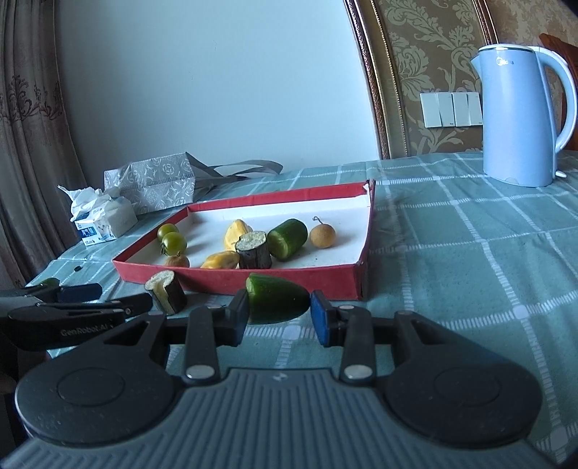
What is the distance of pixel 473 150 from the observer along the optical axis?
21.58 inches

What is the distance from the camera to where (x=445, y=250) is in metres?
0.224

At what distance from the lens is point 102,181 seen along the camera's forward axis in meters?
1.017

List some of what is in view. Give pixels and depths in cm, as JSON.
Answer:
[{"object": "tray", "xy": [225, 281], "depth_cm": 23.3}]

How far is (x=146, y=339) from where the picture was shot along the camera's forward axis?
0.067 meters

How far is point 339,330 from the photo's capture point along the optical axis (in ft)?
0.298

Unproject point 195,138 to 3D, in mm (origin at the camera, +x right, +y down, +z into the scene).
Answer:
(-281, -305, 829)

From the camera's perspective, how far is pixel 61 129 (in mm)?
883

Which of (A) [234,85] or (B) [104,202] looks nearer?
(B) [104,202]

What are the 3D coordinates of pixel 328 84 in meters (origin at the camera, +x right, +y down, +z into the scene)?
(0.134, -0.399, 0.651)

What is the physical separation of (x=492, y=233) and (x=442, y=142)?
457mm

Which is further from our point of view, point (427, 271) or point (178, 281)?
point (178, 281)

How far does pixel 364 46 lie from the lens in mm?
505

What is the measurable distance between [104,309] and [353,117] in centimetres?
71.4

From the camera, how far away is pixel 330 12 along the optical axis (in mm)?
544

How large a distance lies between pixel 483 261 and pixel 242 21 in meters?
0.828

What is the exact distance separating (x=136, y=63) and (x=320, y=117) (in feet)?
2.331

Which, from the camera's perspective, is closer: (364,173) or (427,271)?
(427,271)
